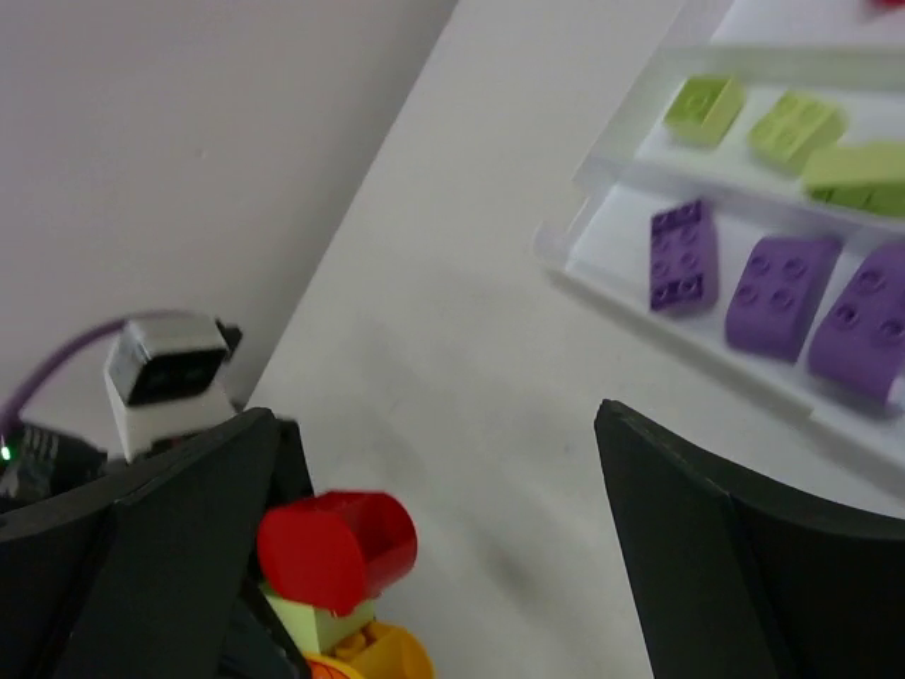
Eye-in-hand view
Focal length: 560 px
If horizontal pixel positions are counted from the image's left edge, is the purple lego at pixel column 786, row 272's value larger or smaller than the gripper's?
larger
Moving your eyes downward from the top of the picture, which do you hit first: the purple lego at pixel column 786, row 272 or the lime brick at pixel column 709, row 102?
the lime brick
